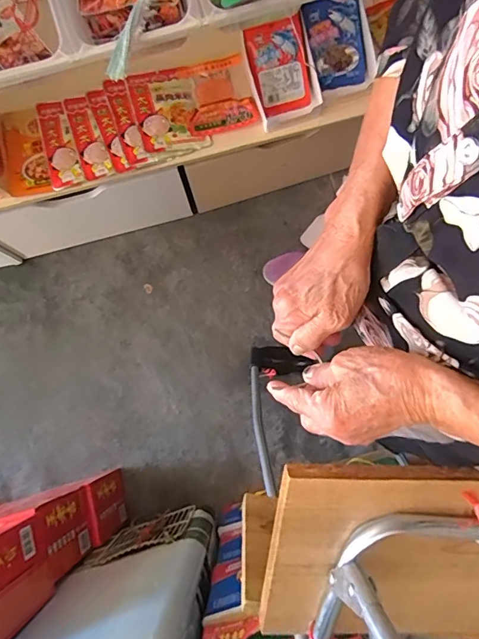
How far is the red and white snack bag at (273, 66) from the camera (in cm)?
92.4
